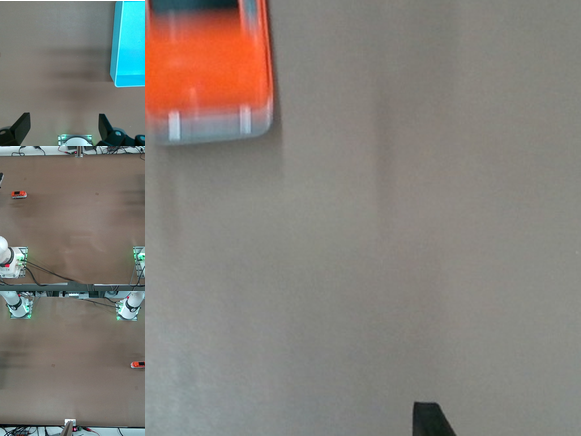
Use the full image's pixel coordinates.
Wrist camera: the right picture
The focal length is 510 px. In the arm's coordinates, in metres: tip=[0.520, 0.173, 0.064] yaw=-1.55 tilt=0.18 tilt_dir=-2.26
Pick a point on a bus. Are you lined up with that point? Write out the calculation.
Bus: at (194, 29)
Going straight down, the gripper lands at: (254, 329)
Error right in the picture ≈ -0.017 m
Error up in the picture ≈ 0.125 m
Picture right, in the arm's axes = (cos(yaw), sin(yaw)) = (cos(-1.55), sin(-1.55)) = (0.021, -1.000)
Picture up, in the arm's axes = (-sin(yaw), cos(yaw)) = (1.000, 0.021)
Move = error right × picture right + error up × picture up = -0.017 × (0.021, -1.000) + 0.125 × (1.000, 0.021) = (0.125, 0.020) m
Goal = tip + move = (0.520, 0.173) + (0.125, 0.020) = (0.645, 0.193) m
Distance to move = √(0.125² + 0.020²) = 0.127 m
Lined up (within 0.02 m)? 0.127 ≥ 0.02, so no
